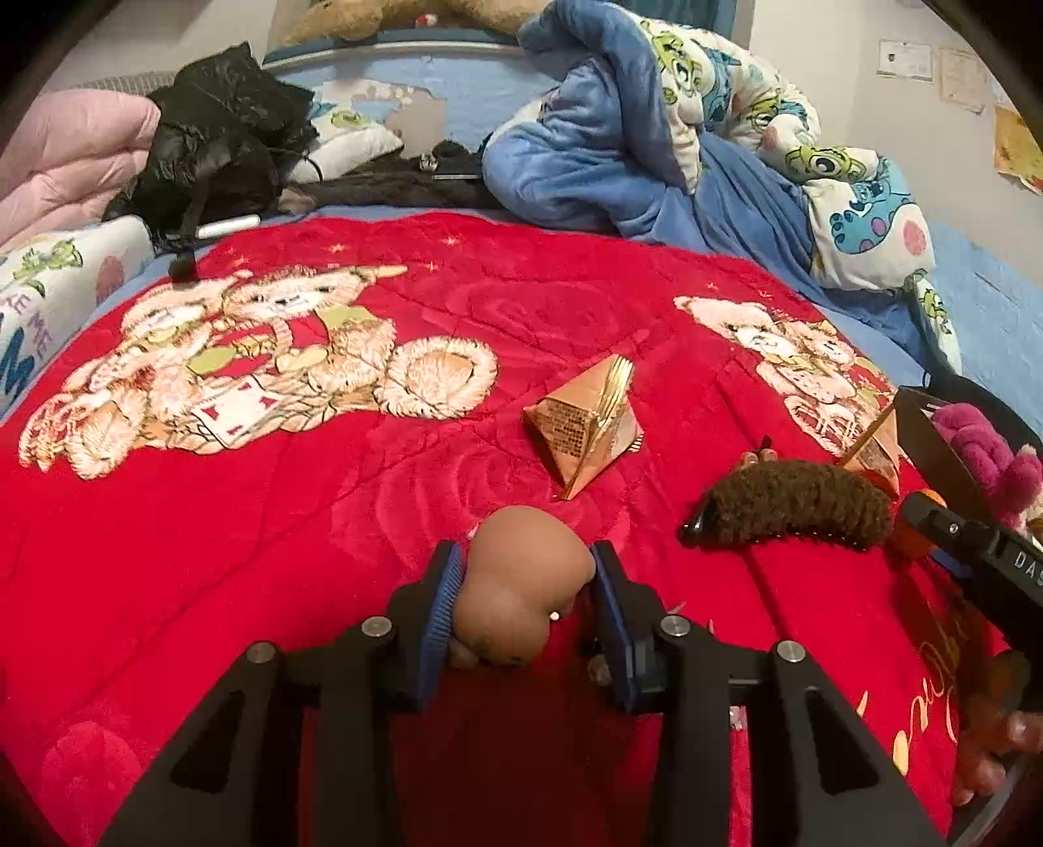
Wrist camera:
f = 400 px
Okay, the tan gourd-shaped toy versus the red blanket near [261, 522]: which one's closer to the camera?
Answer:
The tan gourd-shaped toy is closer to the camera.
I want to know how far the brown fuzzy hair clip is from the camera.
Answer:
Maybe 13.0 cm.
Work out how far the gold snack packet is from the camera's viewpoint.
Answer:
It's 14.8 cm away.
What's the minimum gripper opening that fits around the tan gourd-shaped toy?
Answer:
2.9 cm or so.
